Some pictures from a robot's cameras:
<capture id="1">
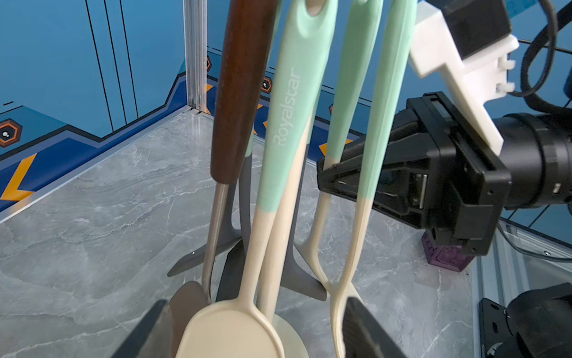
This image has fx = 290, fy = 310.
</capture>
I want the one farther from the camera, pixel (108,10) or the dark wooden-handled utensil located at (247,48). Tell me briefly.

Farther: pixel (108,10)

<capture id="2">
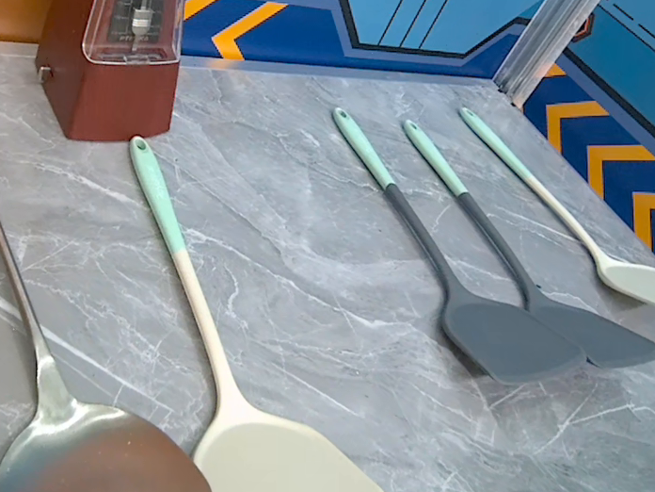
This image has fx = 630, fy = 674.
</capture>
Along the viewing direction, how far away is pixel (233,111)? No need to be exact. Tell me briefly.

About 59 cm from the camera.

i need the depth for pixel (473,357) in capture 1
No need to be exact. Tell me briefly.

Pixel (473,357) in capture 1 sits about 45 cm away.

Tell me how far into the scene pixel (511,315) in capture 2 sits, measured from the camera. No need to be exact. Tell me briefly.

The camera is 55 cm from pixel (511,315) in capture 2.

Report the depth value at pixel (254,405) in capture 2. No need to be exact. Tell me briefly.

It's 40 cm away.

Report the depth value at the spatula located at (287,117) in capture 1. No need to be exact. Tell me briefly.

The depth is 13 cm.

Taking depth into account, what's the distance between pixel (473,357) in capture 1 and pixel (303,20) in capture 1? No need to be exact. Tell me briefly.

About 51 cm, straight-line.

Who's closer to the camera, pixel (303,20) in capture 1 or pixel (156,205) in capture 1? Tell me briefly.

It looks like pixel (303,20) in capture 1 is nearer.

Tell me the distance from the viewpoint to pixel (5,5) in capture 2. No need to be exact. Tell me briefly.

Somewhere near 51 cm.

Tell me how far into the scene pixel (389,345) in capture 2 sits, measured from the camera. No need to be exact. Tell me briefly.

49 cm, roughly.

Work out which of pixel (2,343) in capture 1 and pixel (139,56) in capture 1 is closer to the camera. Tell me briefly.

Pixel (2,343) in capture 1 is nearer the lens.

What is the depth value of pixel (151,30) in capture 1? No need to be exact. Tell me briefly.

Maybe 62 cm.

